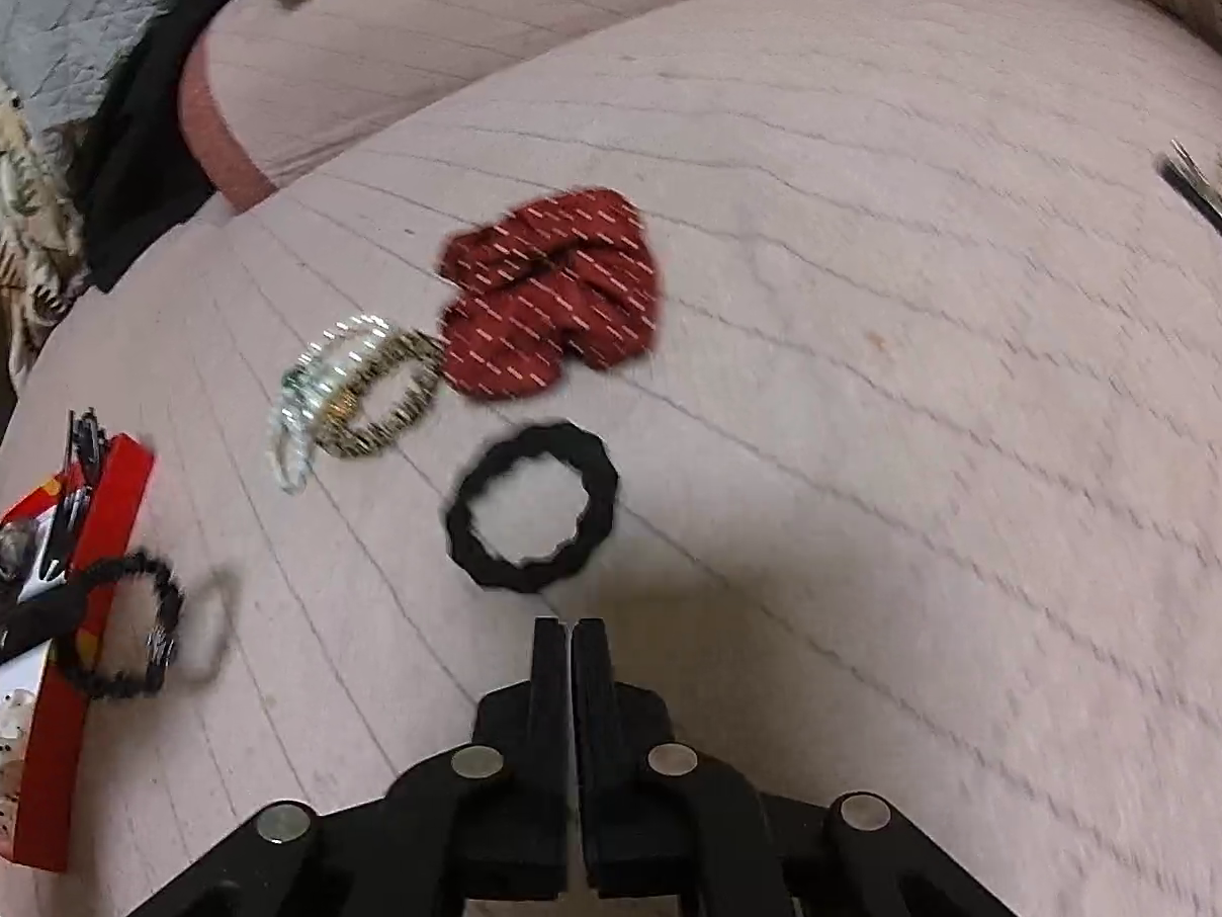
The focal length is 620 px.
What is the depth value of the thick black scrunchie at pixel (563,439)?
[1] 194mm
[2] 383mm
[1]
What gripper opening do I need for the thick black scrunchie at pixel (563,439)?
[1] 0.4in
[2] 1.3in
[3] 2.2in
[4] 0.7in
[3]
